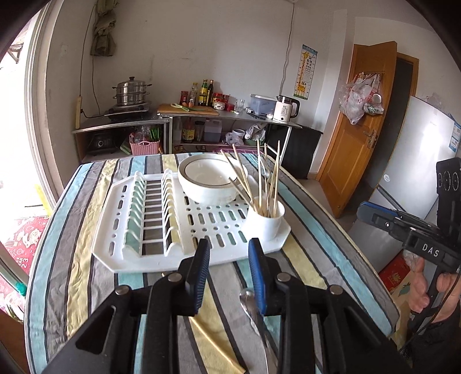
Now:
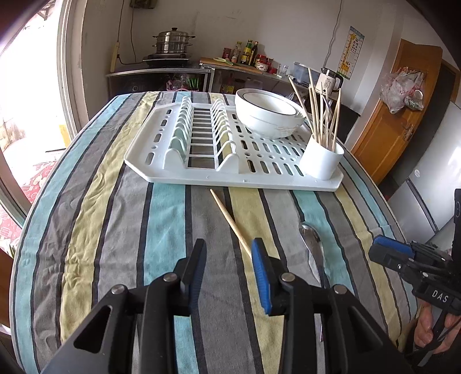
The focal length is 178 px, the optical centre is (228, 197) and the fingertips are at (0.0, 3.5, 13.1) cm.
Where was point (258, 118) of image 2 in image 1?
[198, 195]
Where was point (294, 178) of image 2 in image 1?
[236, 249]
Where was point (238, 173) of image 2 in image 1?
[183, 255]
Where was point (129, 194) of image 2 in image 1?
[101, 282]
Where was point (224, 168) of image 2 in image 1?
[171, 253]
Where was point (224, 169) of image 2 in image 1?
[171, 253]
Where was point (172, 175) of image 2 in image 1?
[130, 266]
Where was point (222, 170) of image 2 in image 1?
[169, 255]
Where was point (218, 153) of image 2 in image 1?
[166, 236]
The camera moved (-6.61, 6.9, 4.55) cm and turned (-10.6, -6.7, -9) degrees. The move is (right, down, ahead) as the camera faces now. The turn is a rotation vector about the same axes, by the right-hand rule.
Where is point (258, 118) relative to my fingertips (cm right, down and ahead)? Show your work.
In image 1: (198, 195)
Lens distortion: too large to triangulate
Depth ≈ 29.3 cm
Right of the camera ≈ 5.4 cm
Down from the camera ≈ -14.2 cm
From the fingertips = (right, down, depth) - fingertips = (5.4, -14.2, 29.3) - (0.0, 3.5, 13.1) = (5.4, -17.7, 16.2) cm
Between the fingers? no
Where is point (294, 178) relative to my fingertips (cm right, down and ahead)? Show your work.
In image 1: (236, 249)
Lens distortion: too large to triangulate
Depth ≈ 27.5 cm
Right of the camera ≈ 10.9 cm
Down from the camera ≈ -3.1 cm
From the fingertips = (right, down, depth) - fingertips = (10.9, -3.1, 27.5) - (0.0, 3.5, 13.1) = (10.9, -6.6, 14.4) cm
Between the fingers? no
